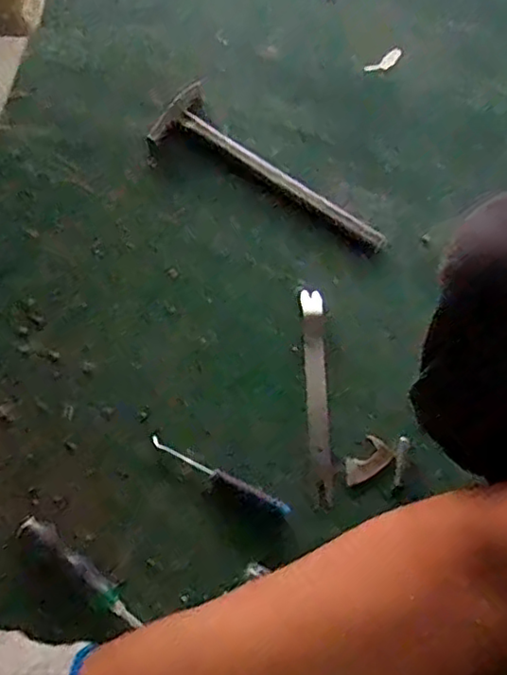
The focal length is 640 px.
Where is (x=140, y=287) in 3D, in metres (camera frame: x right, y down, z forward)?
(-0.129, -0.057, 0.736)

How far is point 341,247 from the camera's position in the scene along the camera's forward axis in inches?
28.88

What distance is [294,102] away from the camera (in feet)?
2.56

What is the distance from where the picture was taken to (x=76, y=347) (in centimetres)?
71.2

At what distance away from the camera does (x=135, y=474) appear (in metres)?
0.69

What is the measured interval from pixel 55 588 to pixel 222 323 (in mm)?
314

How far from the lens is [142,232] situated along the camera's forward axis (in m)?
0.75

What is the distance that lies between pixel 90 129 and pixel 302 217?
0.28 m

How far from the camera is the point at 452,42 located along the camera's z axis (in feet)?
2.60

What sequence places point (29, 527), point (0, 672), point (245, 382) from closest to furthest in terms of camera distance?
point (0, 672), point (29, 527), point (245, 382)

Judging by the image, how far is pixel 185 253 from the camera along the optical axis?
742mm

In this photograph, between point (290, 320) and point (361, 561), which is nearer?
point (361, 561)

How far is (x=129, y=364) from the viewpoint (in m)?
0.71

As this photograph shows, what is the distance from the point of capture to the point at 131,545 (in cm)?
66.9

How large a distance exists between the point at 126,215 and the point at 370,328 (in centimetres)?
31.2

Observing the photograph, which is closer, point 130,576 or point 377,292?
point 130,576

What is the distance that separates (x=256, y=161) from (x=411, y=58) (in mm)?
251

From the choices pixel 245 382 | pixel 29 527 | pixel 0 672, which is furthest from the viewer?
pixel 245 382

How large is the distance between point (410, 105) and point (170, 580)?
24.65 inches

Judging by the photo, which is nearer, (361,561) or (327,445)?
(361,561)

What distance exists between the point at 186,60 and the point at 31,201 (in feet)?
0.87

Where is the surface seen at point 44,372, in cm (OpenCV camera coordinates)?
(-22.5, 3.8, 70.6)

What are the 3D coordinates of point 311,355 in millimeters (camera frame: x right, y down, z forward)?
(65, 20, 717)
